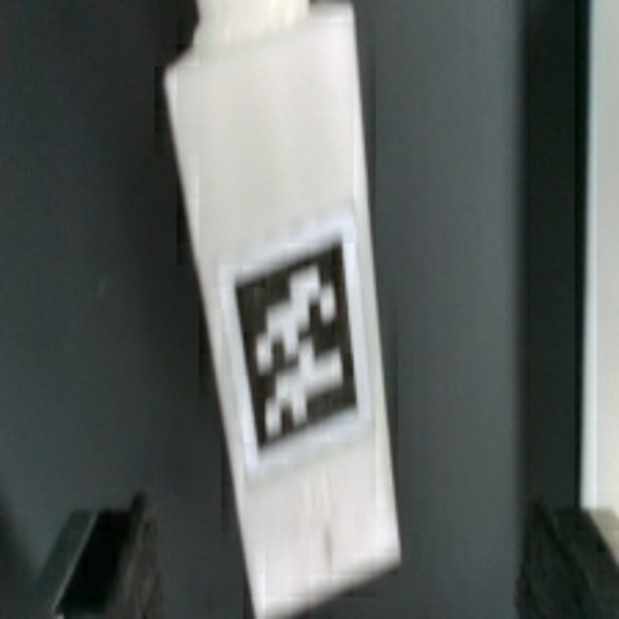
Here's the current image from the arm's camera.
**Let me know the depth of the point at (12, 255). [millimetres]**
It's 100 mm away.

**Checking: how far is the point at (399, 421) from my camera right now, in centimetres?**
Around 12 cm.

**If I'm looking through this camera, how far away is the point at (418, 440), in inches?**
The camera is 5 in from the point at (418, 440).

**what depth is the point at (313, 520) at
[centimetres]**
Depth: 9 cm.

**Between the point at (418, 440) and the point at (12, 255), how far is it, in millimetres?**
About 105 mm apart.

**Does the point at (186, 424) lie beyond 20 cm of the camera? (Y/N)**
N

